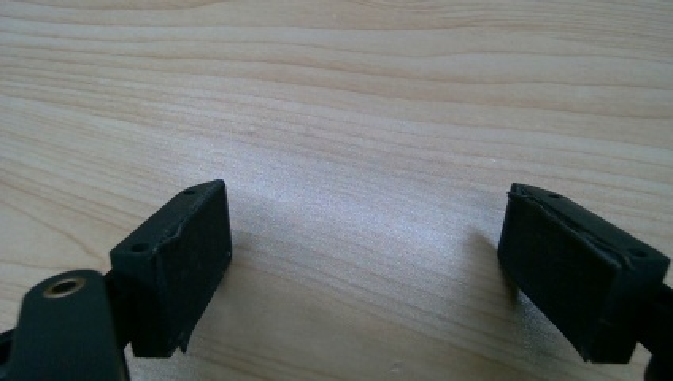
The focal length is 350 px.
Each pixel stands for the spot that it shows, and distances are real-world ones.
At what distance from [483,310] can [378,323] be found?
0.096ft

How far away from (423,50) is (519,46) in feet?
0.132

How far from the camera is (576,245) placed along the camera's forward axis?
0.065 m

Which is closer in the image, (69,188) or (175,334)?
(175,334)

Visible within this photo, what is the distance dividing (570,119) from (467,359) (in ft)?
0.305

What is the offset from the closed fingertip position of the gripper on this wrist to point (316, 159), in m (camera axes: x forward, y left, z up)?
(0.005, 0.015, 0.017)

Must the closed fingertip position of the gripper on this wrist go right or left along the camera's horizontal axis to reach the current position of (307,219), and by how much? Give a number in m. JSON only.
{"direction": "left", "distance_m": 0.018}

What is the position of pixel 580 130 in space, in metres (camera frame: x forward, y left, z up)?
(0.122, -0.087, 0.021)

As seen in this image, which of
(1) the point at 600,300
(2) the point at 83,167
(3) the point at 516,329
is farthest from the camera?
(2) the point at 83,167

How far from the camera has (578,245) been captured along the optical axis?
2.55 inches

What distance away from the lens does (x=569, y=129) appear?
0.122 metres

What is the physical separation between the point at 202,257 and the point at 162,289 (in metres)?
0.015

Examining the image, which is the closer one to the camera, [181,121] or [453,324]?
[453,324]

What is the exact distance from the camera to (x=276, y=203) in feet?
0.360

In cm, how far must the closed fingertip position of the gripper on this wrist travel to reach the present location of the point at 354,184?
0.9

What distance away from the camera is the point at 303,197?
110 millimetres

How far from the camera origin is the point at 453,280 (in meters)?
0.099

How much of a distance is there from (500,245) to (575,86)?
7.8cm

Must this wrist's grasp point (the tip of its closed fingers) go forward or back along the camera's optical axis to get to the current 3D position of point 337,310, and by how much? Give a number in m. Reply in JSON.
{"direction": "back", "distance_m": 0.017}

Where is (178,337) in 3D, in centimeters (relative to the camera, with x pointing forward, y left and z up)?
(6.6, 3.0, -2.8)

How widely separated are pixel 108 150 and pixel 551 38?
178 mm

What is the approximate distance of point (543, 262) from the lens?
0.074m

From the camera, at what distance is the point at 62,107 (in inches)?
5.02

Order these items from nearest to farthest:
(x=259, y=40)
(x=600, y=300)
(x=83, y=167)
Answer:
(x=600, y=300), (x=83, y=167), (x=259, y=40)

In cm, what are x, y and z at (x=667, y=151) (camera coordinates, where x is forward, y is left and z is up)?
(11.8, -11.4, 1.3)

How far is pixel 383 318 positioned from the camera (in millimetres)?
94

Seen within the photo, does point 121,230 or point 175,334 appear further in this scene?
point 121,230
